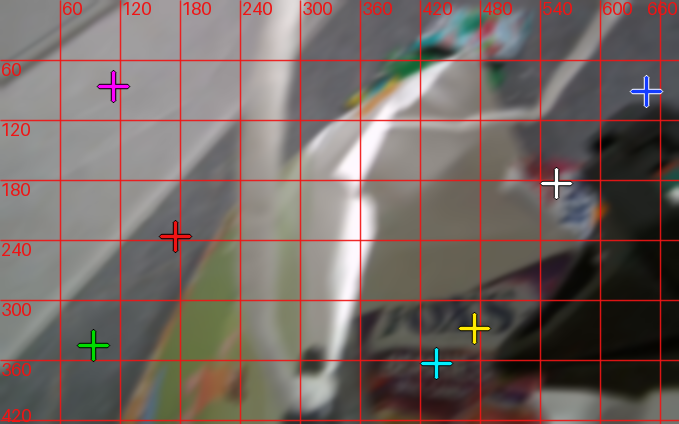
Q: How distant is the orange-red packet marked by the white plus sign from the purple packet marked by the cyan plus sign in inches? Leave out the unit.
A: 9.9
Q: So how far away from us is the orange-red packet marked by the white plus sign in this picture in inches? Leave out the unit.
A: 13.9
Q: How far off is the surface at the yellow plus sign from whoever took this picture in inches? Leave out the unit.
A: 7.4
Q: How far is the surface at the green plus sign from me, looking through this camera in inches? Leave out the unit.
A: 15.9
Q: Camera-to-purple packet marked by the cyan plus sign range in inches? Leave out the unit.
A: 7.3
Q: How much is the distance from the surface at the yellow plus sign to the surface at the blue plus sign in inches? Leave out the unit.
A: 16.4
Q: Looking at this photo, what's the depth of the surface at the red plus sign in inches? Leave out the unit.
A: 18.2
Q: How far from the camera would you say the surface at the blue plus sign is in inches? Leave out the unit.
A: 16.5
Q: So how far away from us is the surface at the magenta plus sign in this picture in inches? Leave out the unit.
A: 17.0
